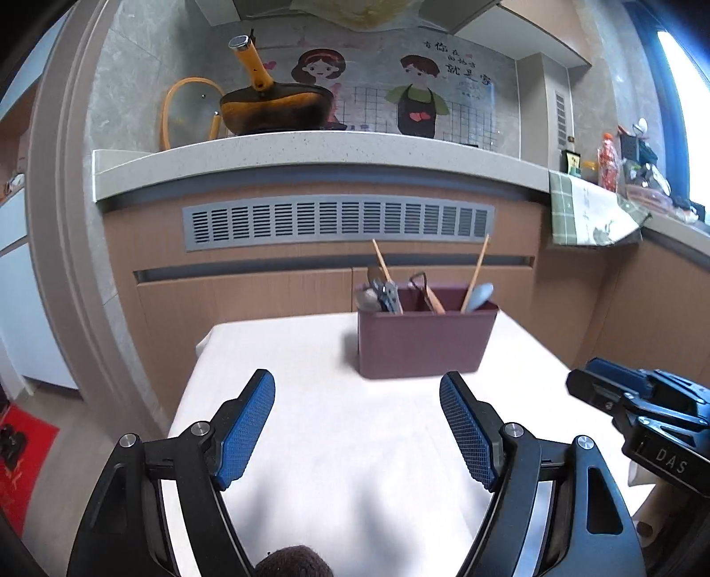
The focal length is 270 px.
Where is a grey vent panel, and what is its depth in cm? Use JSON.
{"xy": [337, 219], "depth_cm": 44.7}
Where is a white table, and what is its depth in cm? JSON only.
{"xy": [337, 435], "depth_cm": 27.1}
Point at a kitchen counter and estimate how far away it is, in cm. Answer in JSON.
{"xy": [310, 155], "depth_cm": 37.4}
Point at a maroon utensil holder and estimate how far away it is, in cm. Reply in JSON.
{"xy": [423, 341], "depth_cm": 33.0}
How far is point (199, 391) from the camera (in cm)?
31.3
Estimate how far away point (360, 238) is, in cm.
46.6
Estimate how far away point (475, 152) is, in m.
0.407
